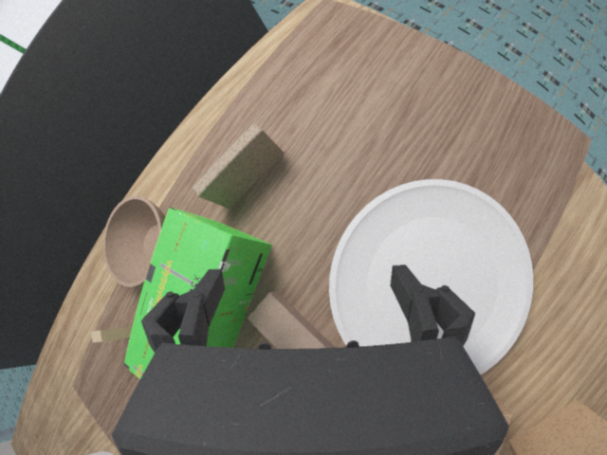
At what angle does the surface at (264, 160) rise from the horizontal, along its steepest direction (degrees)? 90
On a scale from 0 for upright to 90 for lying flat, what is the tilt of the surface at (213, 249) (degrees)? 90
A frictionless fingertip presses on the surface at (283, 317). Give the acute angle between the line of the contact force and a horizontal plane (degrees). 89
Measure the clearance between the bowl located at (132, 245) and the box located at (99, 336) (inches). 2.0
